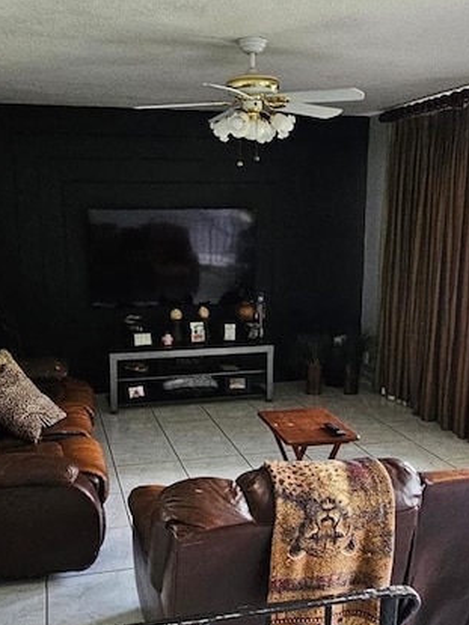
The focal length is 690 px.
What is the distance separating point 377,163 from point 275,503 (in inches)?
196

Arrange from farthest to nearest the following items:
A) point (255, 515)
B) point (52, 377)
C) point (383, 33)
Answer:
1. point (52, 377)
2. point (383, 33)
3. point (255, 515)

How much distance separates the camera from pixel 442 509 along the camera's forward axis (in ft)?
6.98

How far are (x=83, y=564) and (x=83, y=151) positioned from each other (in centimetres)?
379

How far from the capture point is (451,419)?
5221 mm

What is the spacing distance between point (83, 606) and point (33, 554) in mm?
325

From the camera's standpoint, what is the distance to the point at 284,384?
21.6 feet

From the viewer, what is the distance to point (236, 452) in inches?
187

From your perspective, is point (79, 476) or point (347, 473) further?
point (79, 476)

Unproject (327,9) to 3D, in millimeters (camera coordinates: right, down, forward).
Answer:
(400, -1295, 3036)

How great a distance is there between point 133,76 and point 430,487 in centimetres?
335

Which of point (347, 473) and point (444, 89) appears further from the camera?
point (444, 89)

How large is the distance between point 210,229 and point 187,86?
1548 mm

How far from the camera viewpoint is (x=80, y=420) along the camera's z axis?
4079 mm

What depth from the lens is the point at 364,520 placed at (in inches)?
78.5

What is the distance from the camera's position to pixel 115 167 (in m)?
5.94

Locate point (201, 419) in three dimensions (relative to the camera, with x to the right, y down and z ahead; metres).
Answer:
(-0.27, 0.88, 5.54)

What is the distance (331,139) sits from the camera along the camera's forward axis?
20.9ft

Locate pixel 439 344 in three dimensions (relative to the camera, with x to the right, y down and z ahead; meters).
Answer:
(1.60, 0.26, 5.37)

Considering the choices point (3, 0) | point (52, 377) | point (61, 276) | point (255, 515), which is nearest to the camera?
point (255, 515)

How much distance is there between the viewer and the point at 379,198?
251 inches

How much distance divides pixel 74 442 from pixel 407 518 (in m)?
2.14

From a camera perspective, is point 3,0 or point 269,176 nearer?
point 3,0
